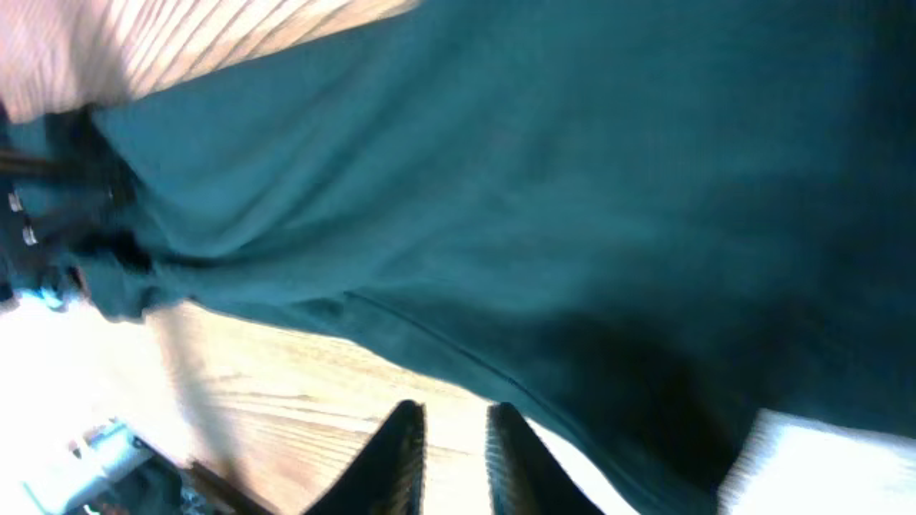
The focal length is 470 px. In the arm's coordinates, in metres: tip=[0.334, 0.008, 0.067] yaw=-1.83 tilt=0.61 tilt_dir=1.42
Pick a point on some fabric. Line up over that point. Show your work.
Fabric: at (567, 195)
Going straight down, the gripper lands at: (591, 272)
Gap right in the image: about -0.010 m
Gap up in the image: about 0.024 m
Image right, in the arm's axes = (cos(yaw), sin(yaw)) = (cos(-1.83), sin(-1.83)) = (-0.256, -0.967)
Image up, in the arm's axes = (-sin(yaw), cos(yaw)) = (0.967, -0.256)
Move = gap right * image right + gap up * image up = -0.010 * (-0.256, -0.967) + 0.024 * (0.967, -0.256) = (0.026, 0.004) m
Target = tip + move = (0.334, 0.008) + (0.026, 0.004) = (0.360, 0.012) m
Length of the move = sqrt(0.026^2 + 0.004^2) = 0.026 m
Lined up to begin with (within 0.02 m)? 0.026 >= 0.02, so no
